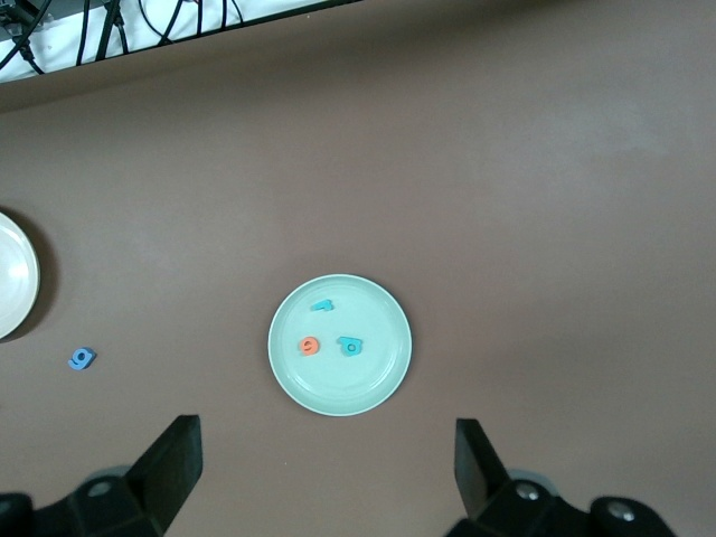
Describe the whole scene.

A camera looks down on a plain brown surface, with two black gripper fingers reaching in from the bottom corners. A mint-green plate near the middle holds three small colored character pieces, and a blue one lies on the surface to the left near a partly visible white dish. Dark cables show against a white background at the top left.

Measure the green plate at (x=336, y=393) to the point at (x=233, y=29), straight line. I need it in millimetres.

Approx. 540 mm

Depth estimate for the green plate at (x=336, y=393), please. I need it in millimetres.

Approx. 621 mm

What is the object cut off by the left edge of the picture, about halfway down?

It is a round white plate or dish, only partly in view.

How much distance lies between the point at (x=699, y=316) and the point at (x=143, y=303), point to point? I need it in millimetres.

Approx. 815 mm

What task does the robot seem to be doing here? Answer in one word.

Sorting

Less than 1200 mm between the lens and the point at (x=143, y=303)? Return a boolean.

True

